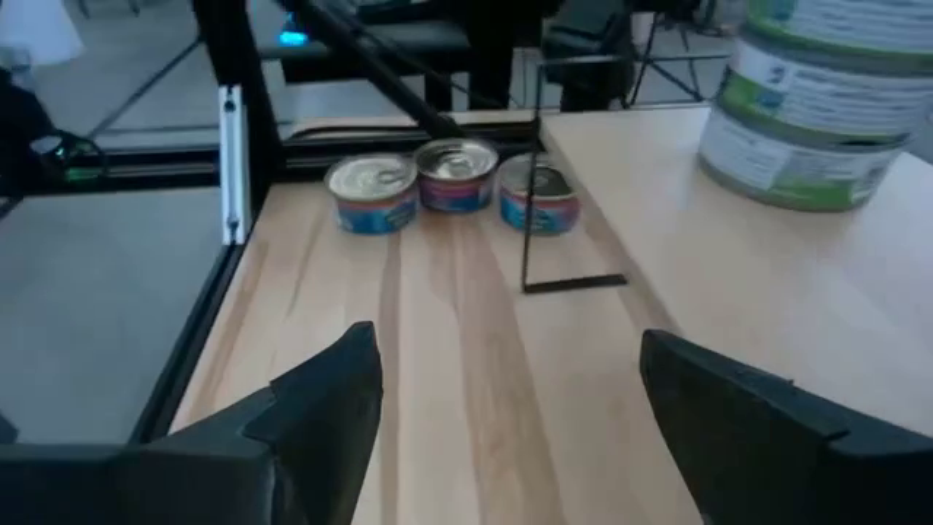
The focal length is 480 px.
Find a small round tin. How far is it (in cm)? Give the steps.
Position in the image: (371, 180)
Edge pixels: (335, 197), (416, 191)
Apparent size = sqrt((416 - 335)^2 + (197 - 191)^2) = 81 px
Actual size: about 7.5 cm
Distance from the camera = focal length * actual size / apparent size = 480 * 7.5 / 81 = 44.4 cm
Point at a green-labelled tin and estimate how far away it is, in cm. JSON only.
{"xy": [808, 177], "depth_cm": 20.9}
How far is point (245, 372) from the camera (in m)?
0.323
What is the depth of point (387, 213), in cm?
43.8
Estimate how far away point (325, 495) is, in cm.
7.5
